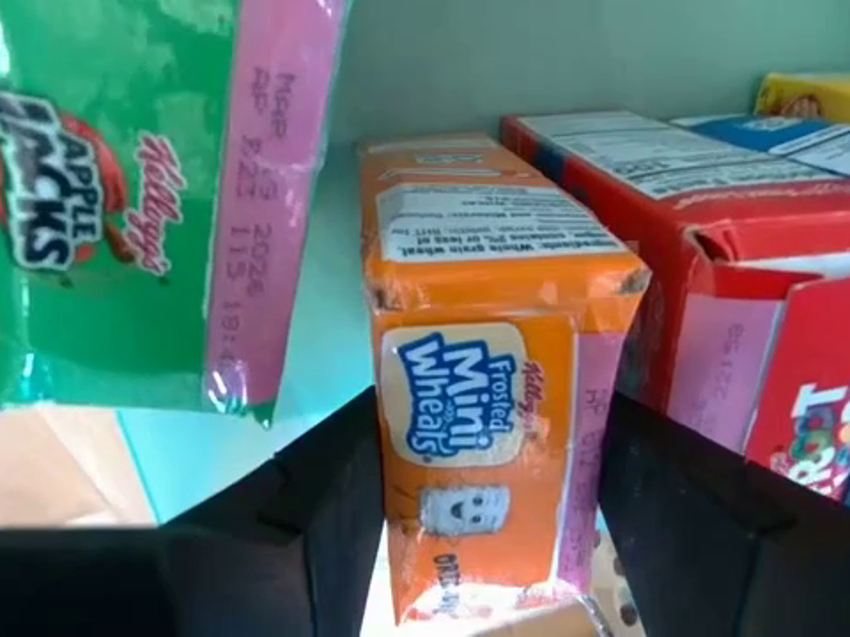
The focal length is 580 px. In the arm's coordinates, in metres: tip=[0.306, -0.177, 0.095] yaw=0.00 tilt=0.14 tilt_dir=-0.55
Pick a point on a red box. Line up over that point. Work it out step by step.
Red box: at (764, 283)
Where the gripper would land: (497, 412)
Error right in the image ≈ 0.034 m
Error up in the image ≈ 0.032 m
Image right, in the arm's axes = (cos(yaw), sin(yaw)) = (cos(0.00), sin(0.00)) = (1.000, 0.000)
Image up, in the arm's axes = (-sin(yaw), cos(yaw)) = (0.000, 1.000)
Move = error right × image right + error up × image up = 0.034 × (1.000, 0.000) + 0.032 × (0.000, 1.000) = (0.034, 0.032) m
Goal = tip + move = (0.306, -0.177) + (0.034, 0.032) = (0.340, -0.145) m
Length of the move = √(0.034² + 0.032²) = 0.047 m
Lined up to begin with (within 0.02 m)? 0.047 ≥ 0.02, so no
